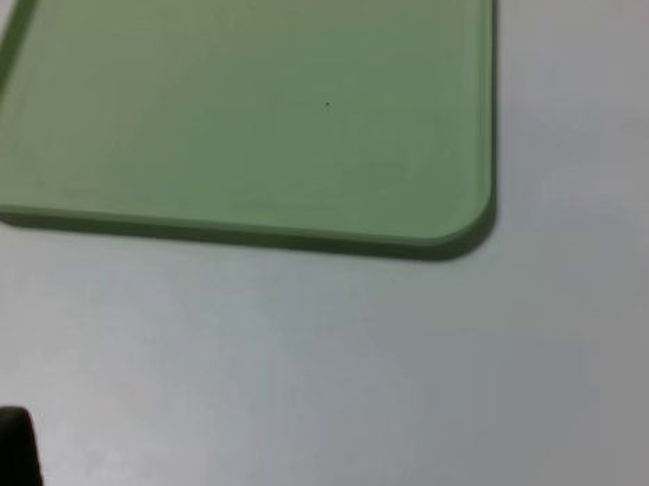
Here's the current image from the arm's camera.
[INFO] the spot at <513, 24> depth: 46.4 centimeters
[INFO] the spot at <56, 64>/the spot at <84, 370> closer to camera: the spot at <84, 370>
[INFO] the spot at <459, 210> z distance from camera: 40.2 centimeters
